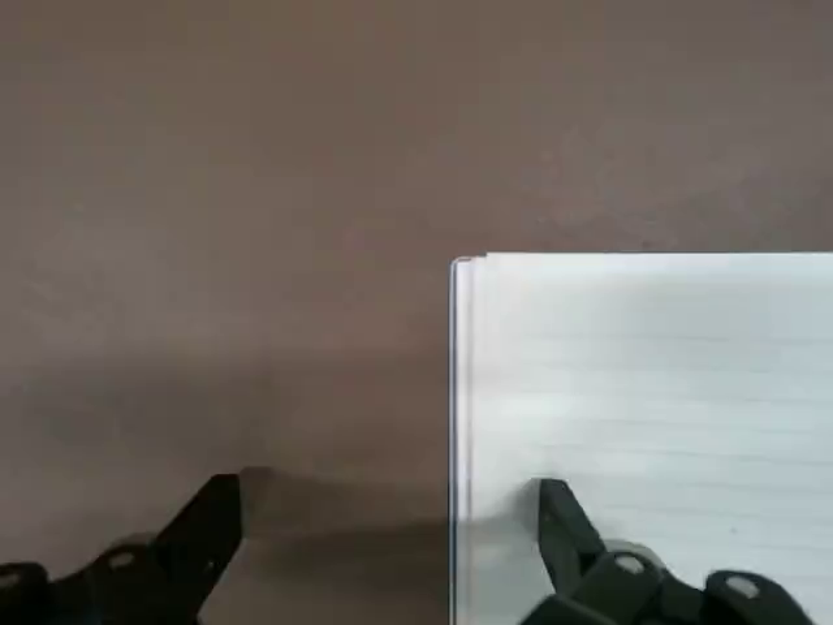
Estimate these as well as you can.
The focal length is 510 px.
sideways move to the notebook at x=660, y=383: Right 8cm.
